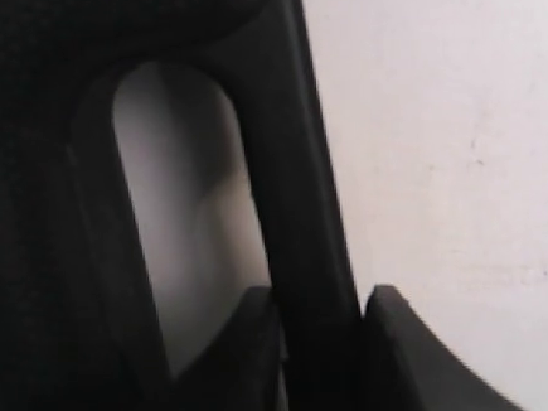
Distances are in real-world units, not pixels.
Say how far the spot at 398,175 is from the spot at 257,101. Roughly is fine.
6cm
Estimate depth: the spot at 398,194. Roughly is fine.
14cm
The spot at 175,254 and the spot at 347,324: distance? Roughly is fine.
5cm
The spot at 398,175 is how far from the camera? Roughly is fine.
14cm
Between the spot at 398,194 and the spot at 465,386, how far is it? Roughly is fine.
6cm
